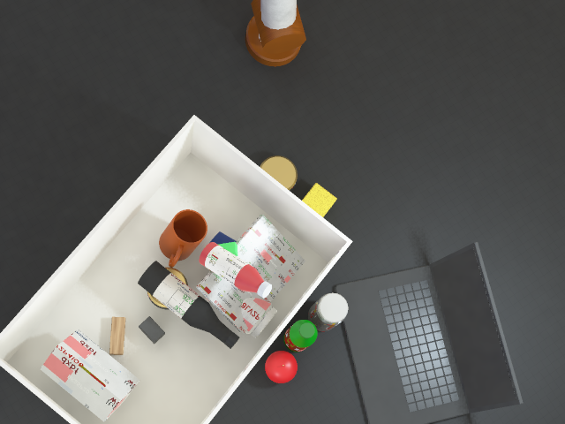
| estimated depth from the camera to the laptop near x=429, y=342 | 213 cm |
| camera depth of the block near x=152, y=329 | 204 cm |
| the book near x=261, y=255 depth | 205 cm |
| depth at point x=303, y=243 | 216 cm |
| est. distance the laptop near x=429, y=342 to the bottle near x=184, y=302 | 54 cm |
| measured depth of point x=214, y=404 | 205 cm |
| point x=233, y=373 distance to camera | 207 cm |
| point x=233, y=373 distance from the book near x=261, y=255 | 25 cm |
